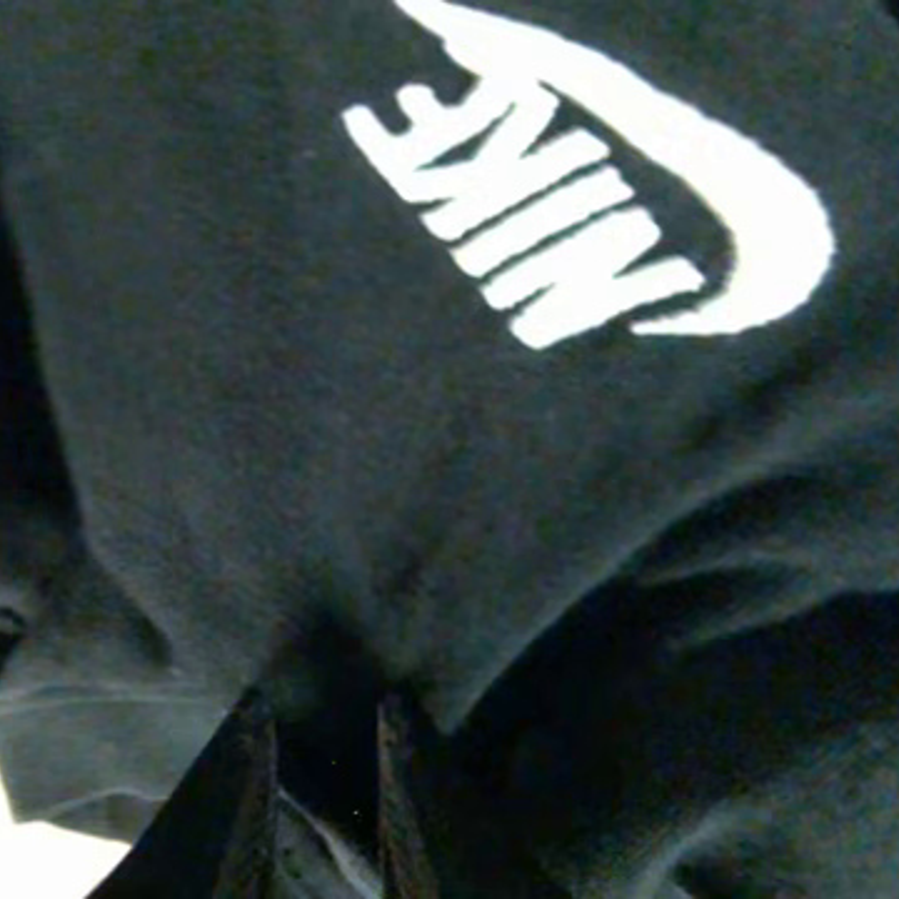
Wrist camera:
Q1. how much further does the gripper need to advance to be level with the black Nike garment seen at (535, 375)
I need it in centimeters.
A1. 2.3 cm.

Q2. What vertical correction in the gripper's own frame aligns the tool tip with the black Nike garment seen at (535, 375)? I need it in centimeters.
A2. 3.7 cm up.

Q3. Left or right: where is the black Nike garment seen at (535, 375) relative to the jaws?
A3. Right.

